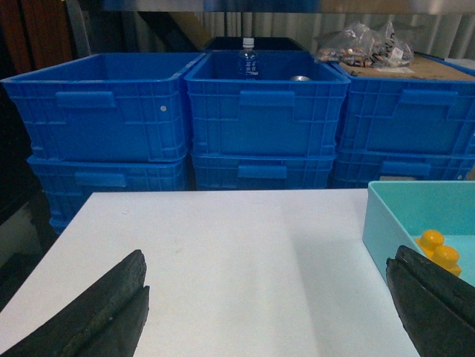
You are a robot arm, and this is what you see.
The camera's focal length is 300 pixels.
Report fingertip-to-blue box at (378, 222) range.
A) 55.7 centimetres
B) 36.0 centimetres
B) 36.0 centimetres
